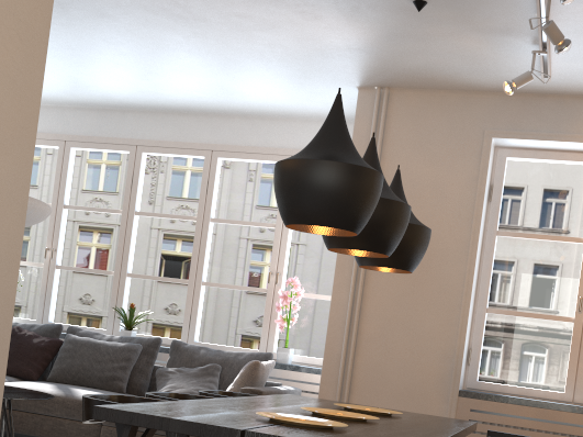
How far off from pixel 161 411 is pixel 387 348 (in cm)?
340

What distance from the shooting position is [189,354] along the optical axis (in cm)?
727

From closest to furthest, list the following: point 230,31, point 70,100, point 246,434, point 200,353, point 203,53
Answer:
point 246,434 < point 230,31 < point 203,53 < point 200,353 < point 70,100

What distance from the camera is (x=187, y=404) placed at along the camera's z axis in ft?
12.5

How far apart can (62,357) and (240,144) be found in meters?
2.28

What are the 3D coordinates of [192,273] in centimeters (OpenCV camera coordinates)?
(-82, 46, 804)

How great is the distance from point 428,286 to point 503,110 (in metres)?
1.25

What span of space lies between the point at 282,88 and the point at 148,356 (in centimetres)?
224

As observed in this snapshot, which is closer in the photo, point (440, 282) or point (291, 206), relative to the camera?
point (291, 206)

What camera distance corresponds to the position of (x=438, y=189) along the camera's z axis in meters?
6.66

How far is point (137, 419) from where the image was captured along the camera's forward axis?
10.4ft

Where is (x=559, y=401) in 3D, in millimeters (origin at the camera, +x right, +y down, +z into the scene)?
(1779, 1216, 6462)

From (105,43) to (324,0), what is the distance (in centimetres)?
189

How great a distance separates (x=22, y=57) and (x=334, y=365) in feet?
17.1

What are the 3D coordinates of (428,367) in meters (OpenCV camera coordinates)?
(0.92, 0.99, 6.48)

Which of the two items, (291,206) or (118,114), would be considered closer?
(291,206)

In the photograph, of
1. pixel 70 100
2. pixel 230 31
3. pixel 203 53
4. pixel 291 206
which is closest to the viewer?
pixel 291 206

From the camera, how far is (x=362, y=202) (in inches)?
140

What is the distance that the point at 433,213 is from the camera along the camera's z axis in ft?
21.8

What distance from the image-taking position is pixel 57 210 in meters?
8.47

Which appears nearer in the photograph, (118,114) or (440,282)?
(440,282)

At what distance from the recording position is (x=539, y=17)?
510 cm

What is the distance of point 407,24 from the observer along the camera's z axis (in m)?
5.54
